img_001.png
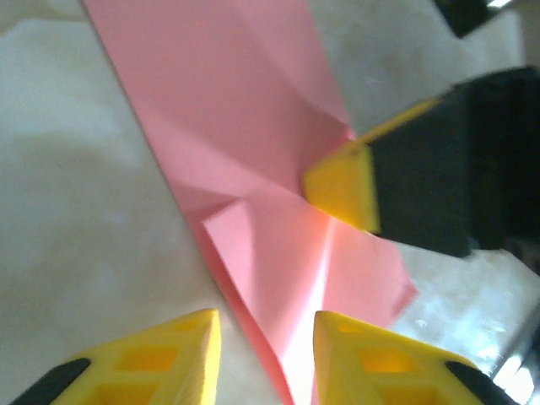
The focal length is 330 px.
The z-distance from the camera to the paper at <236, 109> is 13.9 cm.
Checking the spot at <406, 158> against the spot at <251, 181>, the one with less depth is the spot at <406, 158>.
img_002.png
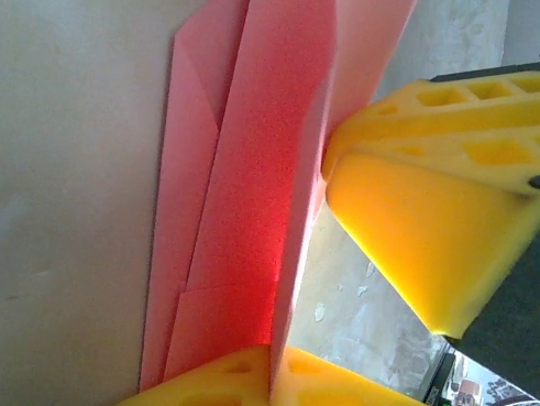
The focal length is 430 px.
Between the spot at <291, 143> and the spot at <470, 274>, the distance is 4.3 cm.
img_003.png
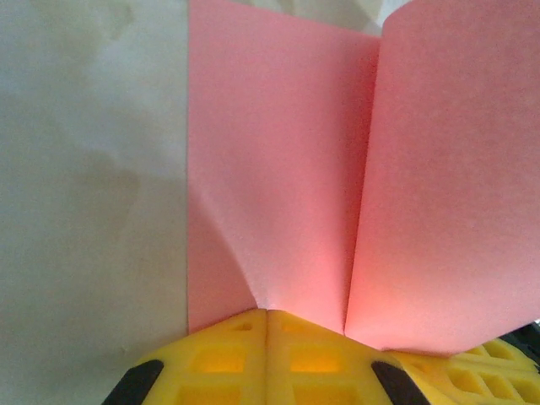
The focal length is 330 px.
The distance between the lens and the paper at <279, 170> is 7.8 cm.
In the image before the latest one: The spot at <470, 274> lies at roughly 7.6 cm from the camera.
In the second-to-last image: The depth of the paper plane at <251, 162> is 8.8 cm.
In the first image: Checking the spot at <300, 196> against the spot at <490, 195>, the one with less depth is the spot at <490, 195>.
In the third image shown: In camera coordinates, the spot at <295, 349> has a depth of 7.1 cm.
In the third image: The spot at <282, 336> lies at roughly 7.5 cm from the camera.
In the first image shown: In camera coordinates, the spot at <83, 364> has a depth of 6.3 cm.
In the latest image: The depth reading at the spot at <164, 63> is 5.5 cm.
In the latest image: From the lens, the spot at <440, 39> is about 6.1 cm away.
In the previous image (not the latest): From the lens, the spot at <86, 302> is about 6.3 cm away.
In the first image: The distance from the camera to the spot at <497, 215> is 11.6 cm.
